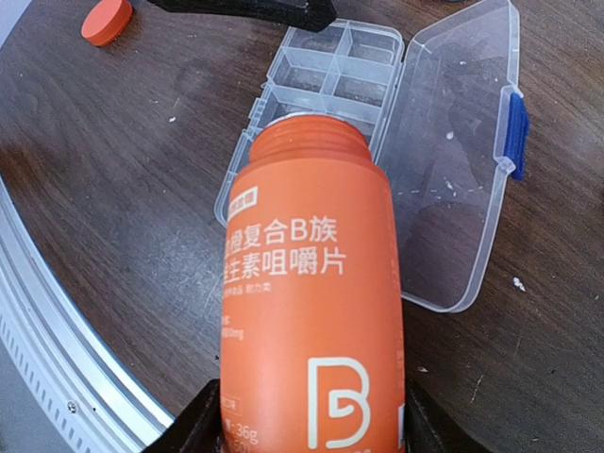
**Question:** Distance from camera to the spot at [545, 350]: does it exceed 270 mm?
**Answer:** No.

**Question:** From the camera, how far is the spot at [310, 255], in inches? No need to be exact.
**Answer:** 3 in.

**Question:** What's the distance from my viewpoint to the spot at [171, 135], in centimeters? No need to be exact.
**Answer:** 19 cm.

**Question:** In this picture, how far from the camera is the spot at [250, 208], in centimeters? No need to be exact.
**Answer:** 8 cm.

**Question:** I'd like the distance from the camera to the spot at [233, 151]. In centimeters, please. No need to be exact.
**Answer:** 18 cm.

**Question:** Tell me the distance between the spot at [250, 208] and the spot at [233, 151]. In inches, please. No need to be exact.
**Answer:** 4 in.

